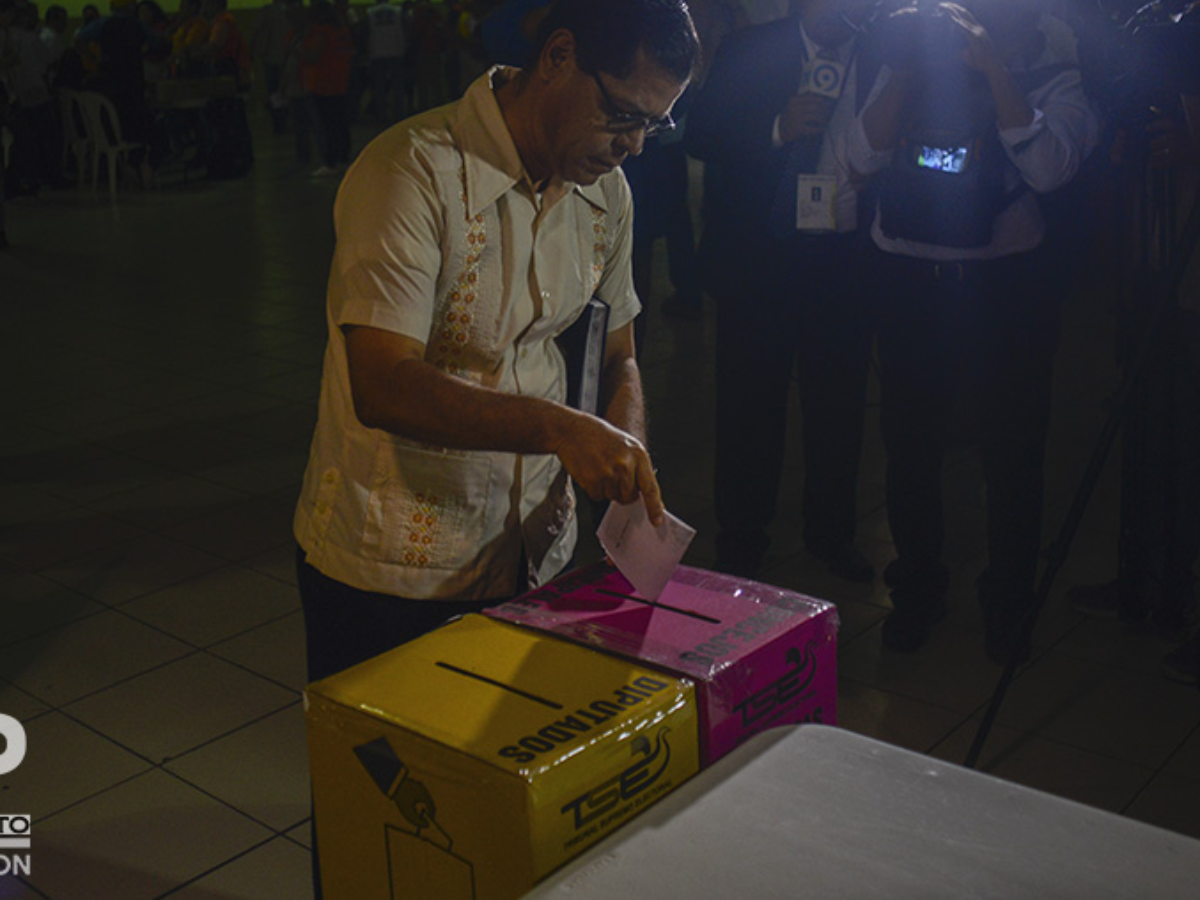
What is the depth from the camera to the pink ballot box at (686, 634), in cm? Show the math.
Opposite edges: (484, 612), (838, 697)
Physical size across the line of sight ≈ 35.2 cm
Size in the image = √((838 - 484)² + (697 - 612)²) = 364 px
Focal length ≈ 1380 px
Depth = focal length · physical size / size in the image = 1380 · 35.2 / 364 = 133.5 cm
